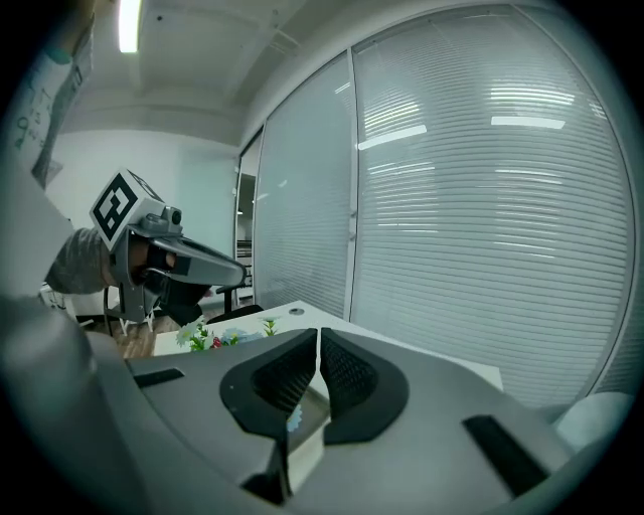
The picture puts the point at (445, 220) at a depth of 15 inches.
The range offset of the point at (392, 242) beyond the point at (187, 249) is 16 inches.
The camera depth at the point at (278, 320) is 21 inches.
